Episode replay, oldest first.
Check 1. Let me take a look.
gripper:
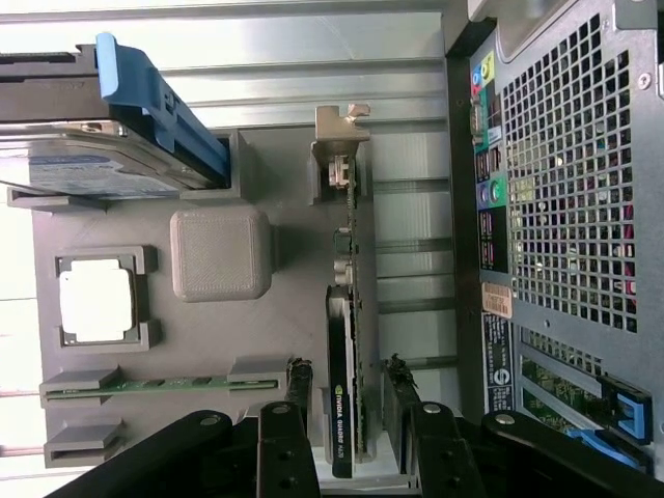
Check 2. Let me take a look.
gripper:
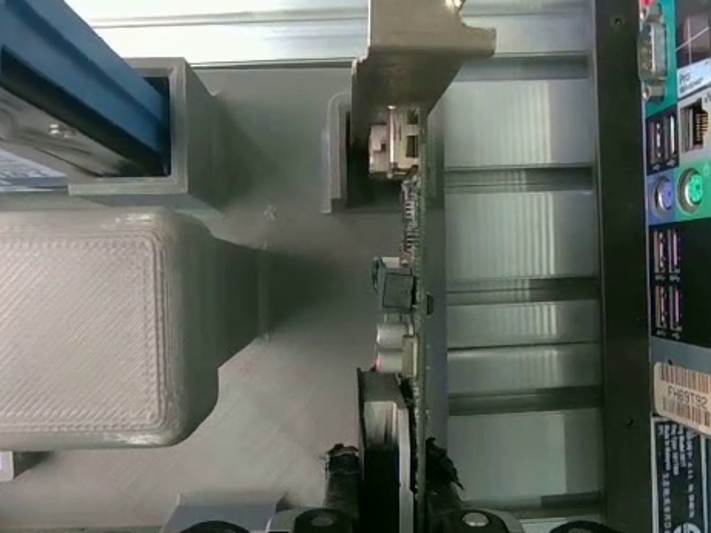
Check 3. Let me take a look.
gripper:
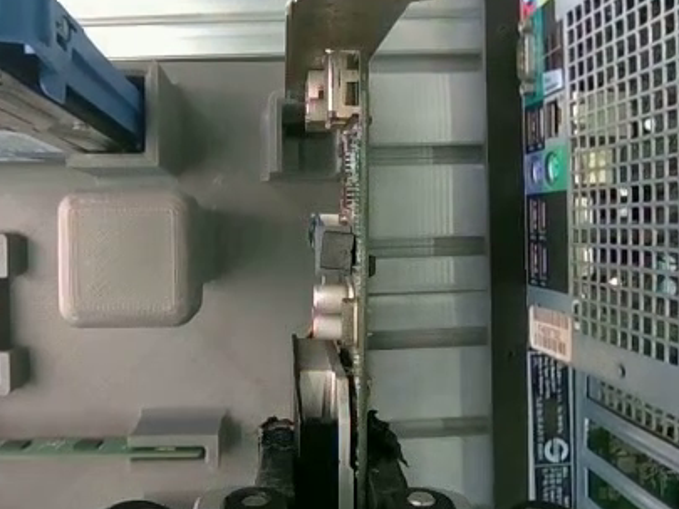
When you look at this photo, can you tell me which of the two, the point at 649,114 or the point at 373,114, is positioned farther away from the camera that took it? the point at 373,114
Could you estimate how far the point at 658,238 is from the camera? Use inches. 7.2 inches
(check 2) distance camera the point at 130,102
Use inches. 5.8 inches
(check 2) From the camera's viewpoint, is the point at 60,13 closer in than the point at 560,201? yep
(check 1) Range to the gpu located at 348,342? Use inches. 7.5 inches
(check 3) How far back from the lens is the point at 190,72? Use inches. 10.7 inches
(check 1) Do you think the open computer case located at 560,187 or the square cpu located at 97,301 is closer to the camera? the open computer case
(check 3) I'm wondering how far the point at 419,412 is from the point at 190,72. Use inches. 6.9 inches
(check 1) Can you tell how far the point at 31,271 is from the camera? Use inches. 10.4 inches
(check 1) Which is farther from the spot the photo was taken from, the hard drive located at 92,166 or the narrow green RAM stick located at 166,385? the narrow green RAM stick
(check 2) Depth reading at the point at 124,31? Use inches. 8.4 inches
